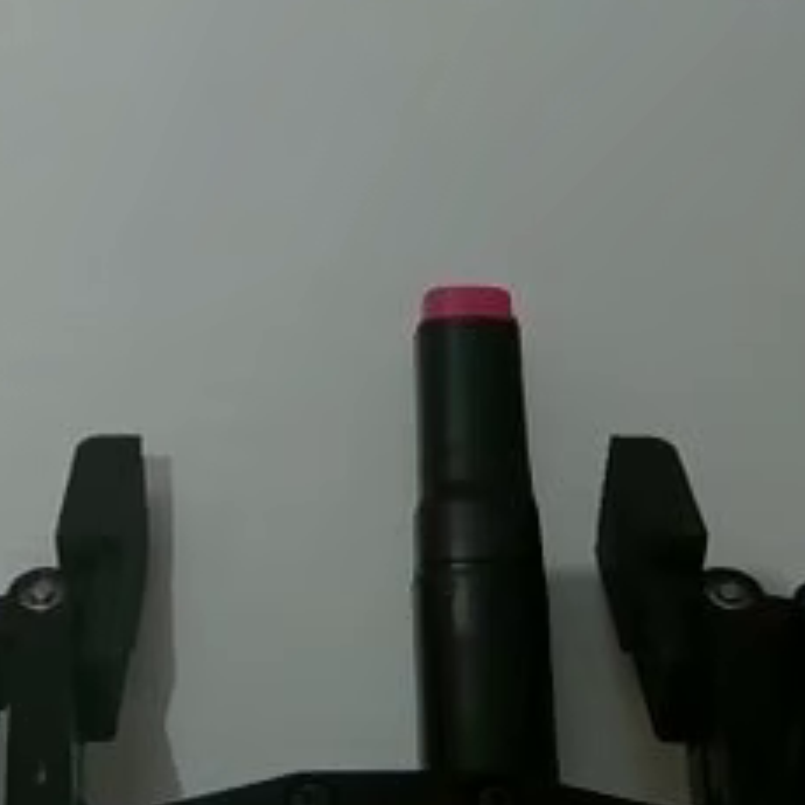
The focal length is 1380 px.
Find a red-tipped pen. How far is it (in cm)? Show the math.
Pixel: (467, 481)
Edge pixels: (416, 539), (542, 534)
Apparent size = √((542 - 416)² + (539 - 534)²) = 126 px
True size ≈ 1.4 cm
Depth = focal length · true size / apparent size = 1380 · 1.4 / 126 = 15.3 cm
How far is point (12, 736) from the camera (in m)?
0.14
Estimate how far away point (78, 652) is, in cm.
14.8
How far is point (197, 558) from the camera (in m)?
0.17
